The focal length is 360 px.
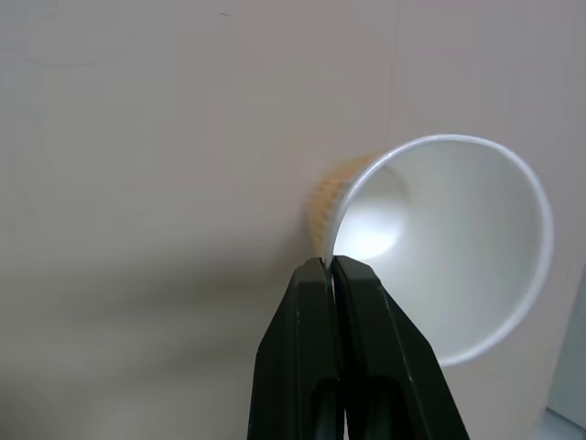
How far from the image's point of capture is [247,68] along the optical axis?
6.20 inches

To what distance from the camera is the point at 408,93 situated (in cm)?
21.3

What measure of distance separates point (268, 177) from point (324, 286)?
108mm

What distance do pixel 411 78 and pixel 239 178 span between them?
122 mm

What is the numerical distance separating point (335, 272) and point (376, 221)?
0.075 metres

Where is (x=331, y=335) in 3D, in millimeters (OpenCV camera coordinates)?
(8, 21, 66)

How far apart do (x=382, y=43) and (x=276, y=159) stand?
8.8 cm

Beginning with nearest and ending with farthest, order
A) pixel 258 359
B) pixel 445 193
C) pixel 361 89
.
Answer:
pixel 258 359 < pixel 445 193 < pixel 361 89

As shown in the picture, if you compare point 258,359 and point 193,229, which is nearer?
point 258,359

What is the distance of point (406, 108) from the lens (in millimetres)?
215

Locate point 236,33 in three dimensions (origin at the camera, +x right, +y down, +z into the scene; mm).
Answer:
(-22, -79, 151)

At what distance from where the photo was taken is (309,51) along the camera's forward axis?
0.564 feet

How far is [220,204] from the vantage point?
169 millimetres

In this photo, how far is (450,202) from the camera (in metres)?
0.147

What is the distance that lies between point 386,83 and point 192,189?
124 mm

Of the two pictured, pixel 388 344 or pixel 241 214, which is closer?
pixel 388 344

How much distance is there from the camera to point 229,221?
0.173 metres

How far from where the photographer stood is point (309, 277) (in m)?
0.082

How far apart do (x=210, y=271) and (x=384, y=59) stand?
0.146m

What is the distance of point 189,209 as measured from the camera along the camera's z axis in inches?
6.37

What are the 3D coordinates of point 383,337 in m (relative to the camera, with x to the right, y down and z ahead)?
(0.017, 0.021, 0.065)

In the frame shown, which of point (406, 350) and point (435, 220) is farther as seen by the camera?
point (435, 220)

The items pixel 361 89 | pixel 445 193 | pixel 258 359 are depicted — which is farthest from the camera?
pixel 361 89
